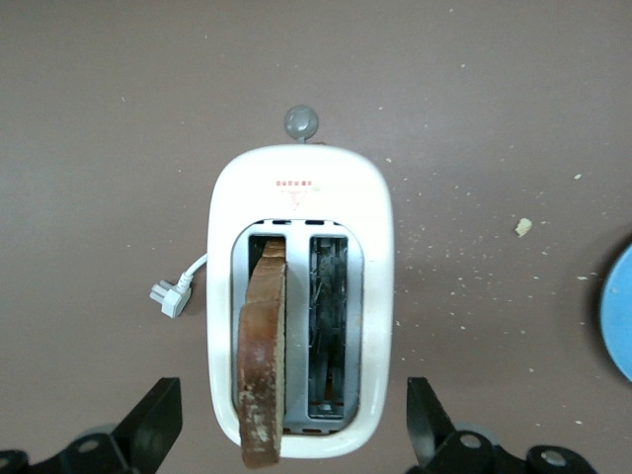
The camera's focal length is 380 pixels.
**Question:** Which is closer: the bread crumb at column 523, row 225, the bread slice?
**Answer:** The bread slice

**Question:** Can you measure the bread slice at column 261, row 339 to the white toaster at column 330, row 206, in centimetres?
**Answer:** 10.1 cm

